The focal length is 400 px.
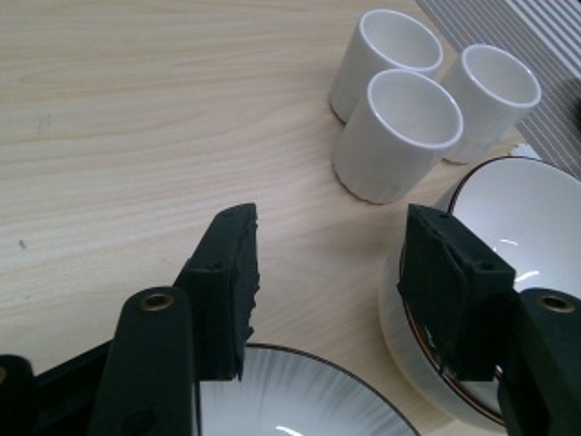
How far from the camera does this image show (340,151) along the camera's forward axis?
0.860 feet

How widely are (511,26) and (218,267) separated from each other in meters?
0.53

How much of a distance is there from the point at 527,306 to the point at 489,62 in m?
0.28

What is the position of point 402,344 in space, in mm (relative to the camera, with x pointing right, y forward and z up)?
(50, 174, -56)

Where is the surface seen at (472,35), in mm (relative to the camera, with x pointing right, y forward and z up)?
(201, 428, 201)

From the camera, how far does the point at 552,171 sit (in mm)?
184

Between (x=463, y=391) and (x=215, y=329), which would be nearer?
(x=215, y=329)

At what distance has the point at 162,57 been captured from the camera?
0.29 meters

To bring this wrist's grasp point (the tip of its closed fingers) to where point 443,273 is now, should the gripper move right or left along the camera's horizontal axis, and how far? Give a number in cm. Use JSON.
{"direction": "right", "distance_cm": 2.0}

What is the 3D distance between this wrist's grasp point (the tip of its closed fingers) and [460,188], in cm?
7.8

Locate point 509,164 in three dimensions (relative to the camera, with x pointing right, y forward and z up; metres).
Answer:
(0.101, 0.178, 0.025)

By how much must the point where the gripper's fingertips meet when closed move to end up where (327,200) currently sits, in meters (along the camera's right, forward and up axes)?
(0.013, 0.152, 0.019)

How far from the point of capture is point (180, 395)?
5.3 centimetres

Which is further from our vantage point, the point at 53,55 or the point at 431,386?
the point at 53,55

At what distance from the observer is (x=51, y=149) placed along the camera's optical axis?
0.770ft

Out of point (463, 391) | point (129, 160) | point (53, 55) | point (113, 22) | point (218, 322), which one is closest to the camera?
point (218, 322)

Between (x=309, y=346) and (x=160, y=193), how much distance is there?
0.408 feet

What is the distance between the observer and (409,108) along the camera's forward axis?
259mm

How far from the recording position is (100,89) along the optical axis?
26.5 cm

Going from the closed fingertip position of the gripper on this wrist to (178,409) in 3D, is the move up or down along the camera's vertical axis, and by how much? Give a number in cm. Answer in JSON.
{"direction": "down", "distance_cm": 1.7}

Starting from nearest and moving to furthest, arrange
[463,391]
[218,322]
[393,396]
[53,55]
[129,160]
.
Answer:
[218,322] < [463,391] < [393,396] < [129,160] < [53,55]

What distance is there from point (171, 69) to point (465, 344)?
280mm

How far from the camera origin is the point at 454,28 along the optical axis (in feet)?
1.39

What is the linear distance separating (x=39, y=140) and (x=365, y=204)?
20.8 centimetres

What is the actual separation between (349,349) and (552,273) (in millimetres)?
113

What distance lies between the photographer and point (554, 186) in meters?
0.19

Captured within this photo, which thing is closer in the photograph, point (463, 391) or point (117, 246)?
point (463, 391)
